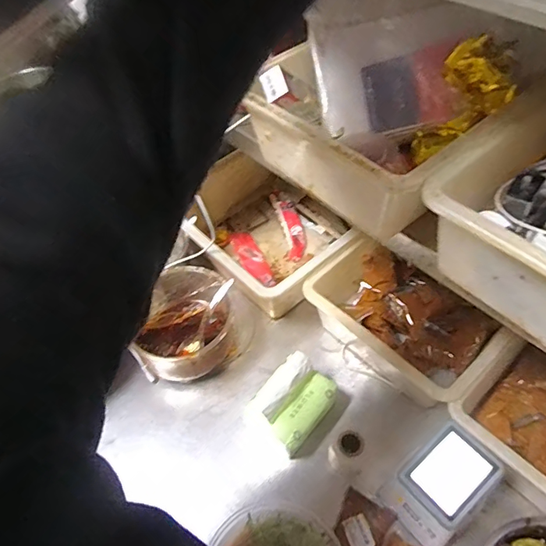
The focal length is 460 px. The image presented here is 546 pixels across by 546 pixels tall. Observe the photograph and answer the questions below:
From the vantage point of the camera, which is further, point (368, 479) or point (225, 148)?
point (225, 148)

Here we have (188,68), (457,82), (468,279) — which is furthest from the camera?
(457,82)

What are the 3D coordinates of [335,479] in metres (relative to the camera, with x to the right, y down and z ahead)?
(0.089, 0.295, 0.653)

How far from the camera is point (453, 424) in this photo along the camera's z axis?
22.99 inches

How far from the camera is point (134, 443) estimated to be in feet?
2.27

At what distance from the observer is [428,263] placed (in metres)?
0.53

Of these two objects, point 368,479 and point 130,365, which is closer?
point 368,479

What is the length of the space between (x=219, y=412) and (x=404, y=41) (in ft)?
1.94

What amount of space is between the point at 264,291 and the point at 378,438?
0.918 ft

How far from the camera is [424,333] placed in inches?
29.63

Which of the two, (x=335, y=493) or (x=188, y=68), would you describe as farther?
(x=335, y=493)

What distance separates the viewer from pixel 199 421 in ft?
2.35

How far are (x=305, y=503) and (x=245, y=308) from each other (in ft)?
1.11

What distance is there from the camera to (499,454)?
0.56m

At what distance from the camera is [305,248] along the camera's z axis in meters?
0.90

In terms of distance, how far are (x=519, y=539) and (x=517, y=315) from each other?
1.080ft

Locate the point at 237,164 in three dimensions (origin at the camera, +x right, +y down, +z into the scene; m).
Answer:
(-0.072, -0.218, 0.922)

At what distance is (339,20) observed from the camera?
59.3 cm

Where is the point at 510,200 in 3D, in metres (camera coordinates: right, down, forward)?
(0.247, -0.076, 0.478)

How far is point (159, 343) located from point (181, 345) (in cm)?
6.1

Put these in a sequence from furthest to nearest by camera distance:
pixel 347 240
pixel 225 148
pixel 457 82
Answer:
pixel 225 148 > pixel 347 240 > pixel 457 82

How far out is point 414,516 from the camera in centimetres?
58.6

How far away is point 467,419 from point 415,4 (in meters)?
0.53
